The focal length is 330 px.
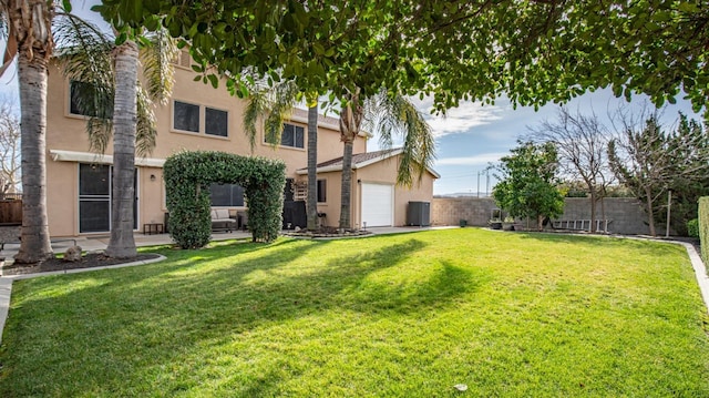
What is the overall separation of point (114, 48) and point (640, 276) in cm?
1310

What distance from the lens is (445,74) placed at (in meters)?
4.14

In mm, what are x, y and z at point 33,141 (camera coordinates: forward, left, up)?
(7191, 7027, 1262)

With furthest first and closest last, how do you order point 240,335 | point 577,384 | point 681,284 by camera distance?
point 681,284 → point 240,335 → point 577,384

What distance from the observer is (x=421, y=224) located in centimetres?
1859

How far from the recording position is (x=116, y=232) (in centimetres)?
800

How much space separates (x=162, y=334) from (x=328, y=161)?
1667 centimetres

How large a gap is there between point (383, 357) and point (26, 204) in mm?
8528

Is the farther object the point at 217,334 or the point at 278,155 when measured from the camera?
the point at 278,155

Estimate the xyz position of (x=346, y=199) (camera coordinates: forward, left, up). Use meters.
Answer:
(13.70, 0.35, 0.00)

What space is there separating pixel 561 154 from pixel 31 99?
18889 mm

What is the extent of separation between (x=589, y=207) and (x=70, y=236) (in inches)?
927

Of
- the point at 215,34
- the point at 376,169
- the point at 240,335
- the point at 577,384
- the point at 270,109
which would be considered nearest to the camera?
the point at 215,34

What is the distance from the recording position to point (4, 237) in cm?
974

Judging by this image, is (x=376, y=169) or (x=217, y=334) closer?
(x=217, y=334)

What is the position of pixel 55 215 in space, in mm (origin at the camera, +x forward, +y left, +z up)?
(11539, 10496, -584)

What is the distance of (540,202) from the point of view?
15445 millimetres

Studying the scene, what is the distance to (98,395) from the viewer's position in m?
2.71

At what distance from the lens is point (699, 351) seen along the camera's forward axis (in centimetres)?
351

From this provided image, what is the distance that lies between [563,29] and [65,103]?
15.1 m

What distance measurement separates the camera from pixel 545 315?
445 cm

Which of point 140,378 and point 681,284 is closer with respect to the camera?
point 140,378

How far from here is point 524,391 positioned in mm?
2791
